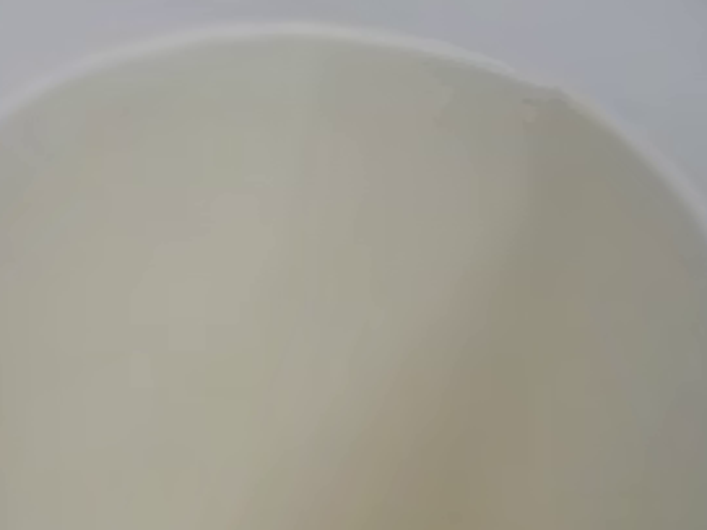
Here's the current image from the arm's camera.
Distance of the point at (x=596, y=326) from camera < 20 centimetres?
yes
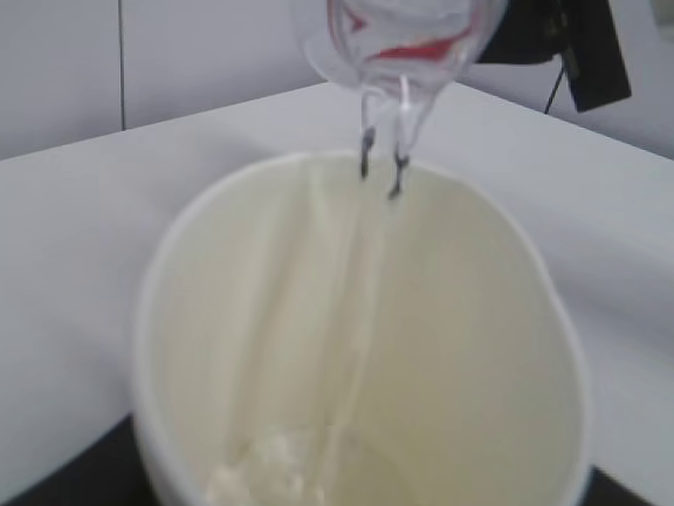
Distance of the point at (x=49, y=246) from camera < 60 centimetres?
yes
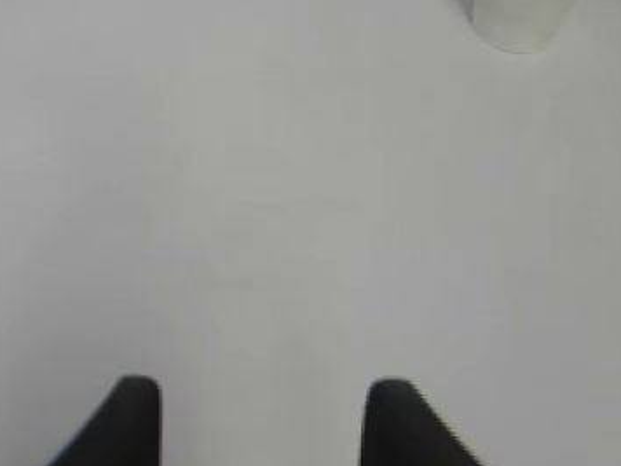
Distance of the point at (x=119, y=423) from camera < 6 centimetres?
no
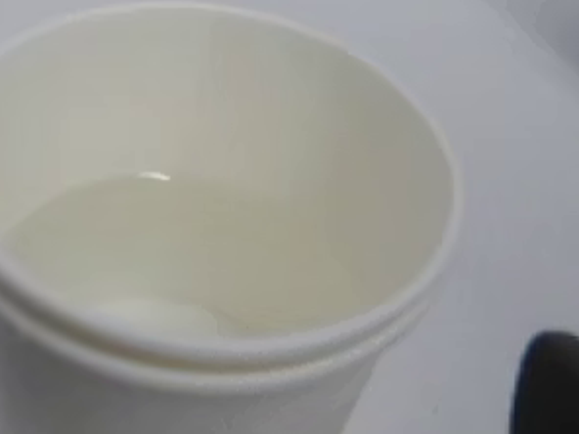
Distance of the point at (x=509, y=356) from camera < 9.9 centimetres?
no
